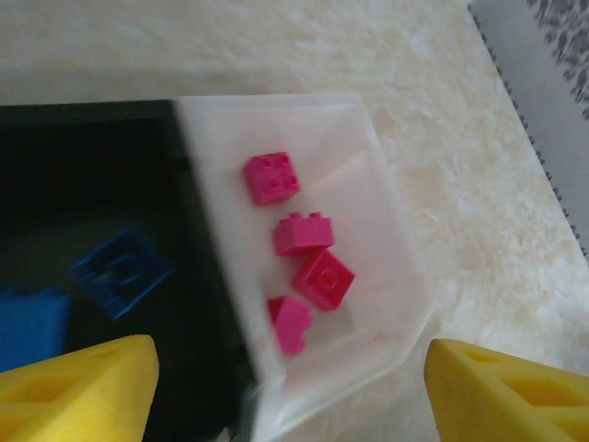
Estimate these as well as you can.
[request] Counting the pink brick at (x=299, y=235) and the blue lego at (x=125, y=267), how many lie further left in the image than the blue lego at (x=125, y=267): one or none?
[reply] None.
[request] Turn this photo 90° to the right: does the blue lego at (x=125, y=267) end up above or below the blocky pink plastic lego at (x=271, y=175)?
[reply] Above.
